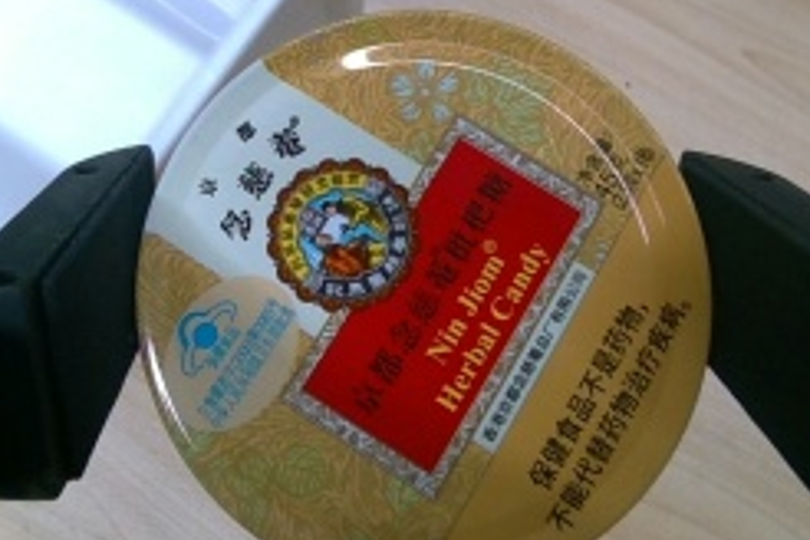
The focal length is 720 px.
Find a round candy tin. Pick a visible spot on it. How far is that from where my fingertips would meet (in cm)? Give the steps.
Where the fingertips would meet: pixel (411, 209), depth ≈ 11.2 cm
Round candy tin: pixel (426, 274), depth ≈ 7.9 cm
Ahead = object depth - fingertip depth = 7.9 - 11.2 = -3.3 cm
Right of the fingertips ≈ -0.1 cm
Down from the fingertips ≈ 0.5 cm
Distance = sqrt(ahead^2 + right^2 + down^2) = sqrt((-3.3)^2 + (-0.1)^2 + 0.5^2) = 3.3 cm
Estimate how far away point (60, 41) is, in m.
0.309
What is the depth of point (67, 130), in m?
0.297
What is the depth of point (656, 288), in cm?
7.8
